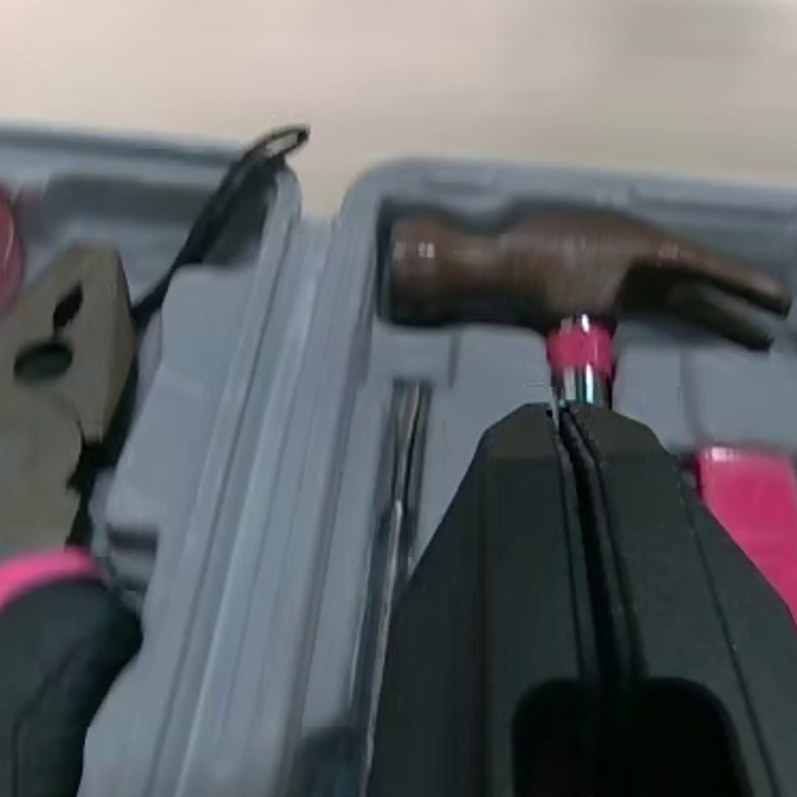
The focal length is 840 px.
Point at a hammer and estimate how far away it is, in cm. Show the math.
Position in the image: (557, 273)
Edges: (392, 308), (789, 308)
Span in the image = 789 − 392 = 397 px
Actual span ≈ 7.7 cm
Distance = focal length × actual span / span in the image = 840 × 7.7 / 397 = 16.3 cm
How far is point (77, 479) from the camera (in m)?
0.130
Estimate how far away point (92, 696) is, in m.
0.111
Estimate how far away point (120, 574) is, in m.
0.126
